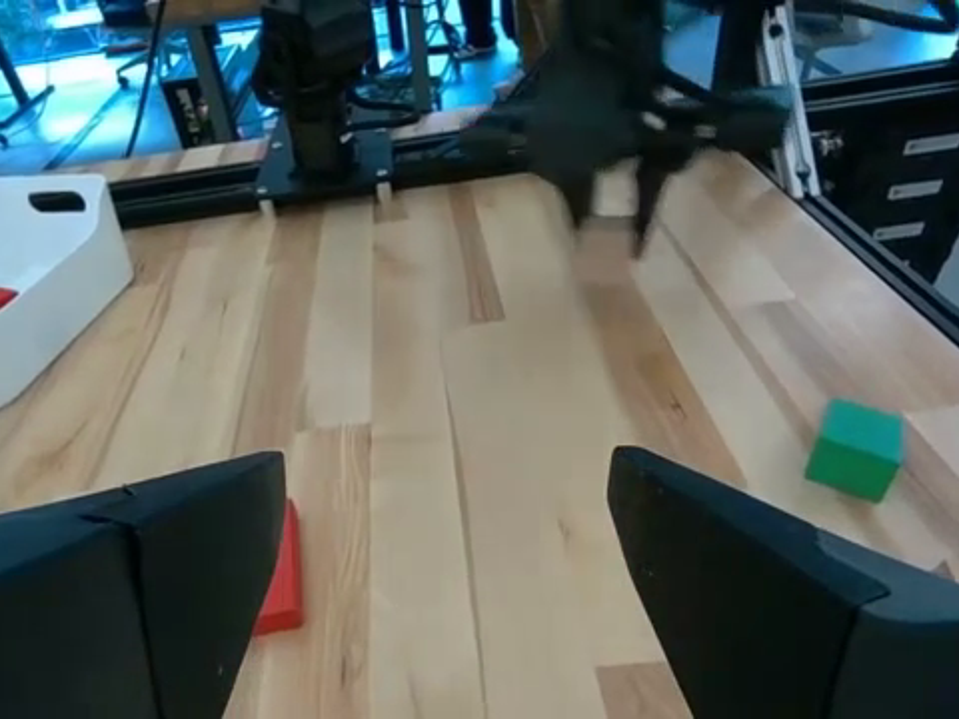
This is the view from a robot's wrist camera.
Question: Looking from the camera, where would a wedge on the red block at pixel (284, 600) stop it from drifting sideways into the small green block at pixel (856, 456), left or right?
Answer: right

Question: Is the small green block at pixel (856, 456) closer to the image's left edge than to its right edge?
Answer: no

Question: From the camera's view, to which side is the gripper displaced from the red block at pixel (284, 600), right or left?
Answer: right

